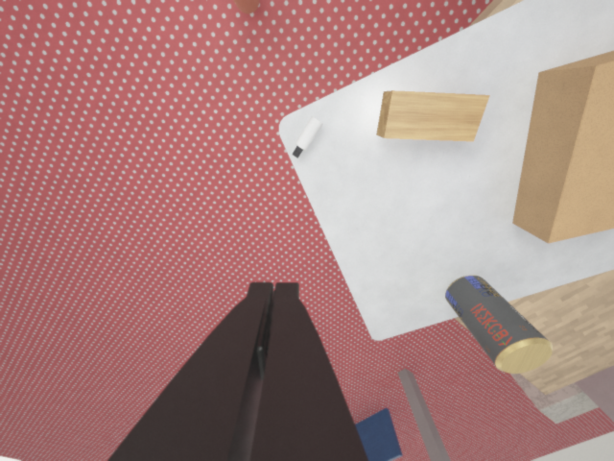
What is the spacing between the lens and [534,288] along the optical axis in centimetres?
40.2

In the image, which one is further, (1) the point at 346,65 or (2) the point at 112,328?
(2) the point at 112,328

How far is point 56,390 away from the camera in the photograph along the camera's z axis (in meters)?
1.872

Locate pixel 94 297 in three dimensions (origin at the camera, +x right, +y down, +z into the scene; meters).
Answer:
(-1.282, 0.402, 1.440)

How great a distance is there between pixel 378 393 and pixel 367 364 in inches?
17.72

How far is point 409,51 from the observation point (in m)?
0.923

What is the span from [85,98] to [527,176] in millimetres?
1404

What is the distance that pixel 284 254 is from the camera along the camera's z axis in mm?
1352

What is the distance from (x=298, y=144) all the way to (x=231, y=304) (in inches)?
57.29

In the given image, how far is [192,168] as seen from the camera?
1.101m

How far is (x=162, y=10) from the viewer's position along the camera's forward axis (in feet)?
2.742

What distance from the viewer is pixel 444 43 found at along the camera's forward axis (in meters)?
0.235

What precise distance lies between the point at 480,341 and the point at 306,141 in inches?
13.51

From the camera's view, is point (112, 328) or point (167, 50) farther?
point (112, 328)

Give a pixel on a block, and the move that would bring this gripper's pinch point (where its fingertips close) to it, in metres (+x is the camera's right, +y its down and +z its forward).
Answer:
(431, 115), offset (0.137, -0.140, 0.154)

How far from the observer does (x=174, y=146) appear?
1.051 m

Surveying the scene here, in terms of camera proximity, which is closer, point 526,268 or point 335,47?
point 526,268

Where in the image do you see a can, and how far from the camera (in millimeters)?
(498, 326), 302 millimeters

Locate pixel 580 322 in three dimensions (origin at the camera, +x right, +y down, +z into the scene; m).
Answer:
(0.520, 0.174, 0.453)
